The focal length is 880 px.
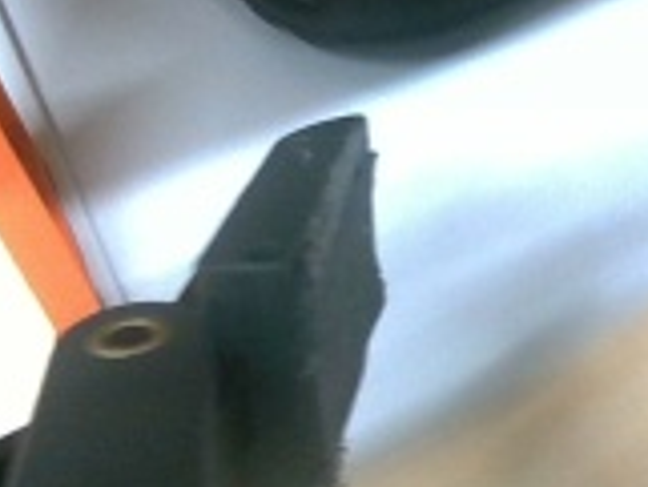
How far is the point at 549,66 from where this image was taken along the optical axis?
162 mm

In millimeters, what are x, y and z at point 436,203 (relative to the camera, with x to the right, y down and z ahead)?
(20, -7, 151)

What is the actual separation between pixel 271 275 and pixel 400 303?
7.0cm

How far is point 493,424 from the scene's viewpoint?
0.447 ft

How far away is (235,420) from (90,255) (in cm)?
7.8

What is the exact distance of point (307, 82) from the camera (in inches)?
6.49

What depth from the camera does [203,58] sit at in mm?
170

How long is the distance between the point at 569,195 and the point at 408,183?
0.093 feet

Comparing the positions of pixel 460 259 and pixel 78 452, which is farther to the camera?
pixel 460 259

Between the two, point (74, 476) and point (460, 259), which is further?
point (460, 259)

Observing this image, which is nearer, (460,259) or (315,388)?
(315,388)

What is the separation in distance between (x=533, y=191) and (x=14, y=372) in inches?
3.50

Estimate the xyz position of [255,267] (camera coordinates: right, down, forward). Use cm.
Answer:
(-0.5, 0.2, 7.6)

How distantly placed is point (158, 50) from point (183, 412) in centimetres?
11.6

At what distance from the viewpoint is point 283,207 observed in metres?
0.087

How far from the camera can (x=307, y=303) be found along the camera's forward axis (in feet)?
0.255

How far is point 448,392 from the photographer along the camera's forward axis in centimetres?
13.7

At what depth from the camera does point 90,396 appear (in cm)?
7.0

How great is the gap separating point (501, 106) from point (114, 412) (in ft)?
0.358

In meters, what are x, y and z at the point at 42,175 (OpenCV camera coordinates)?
(-0.038, -0.010, 0.133)

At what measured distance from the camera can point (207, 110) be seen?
0.538ft
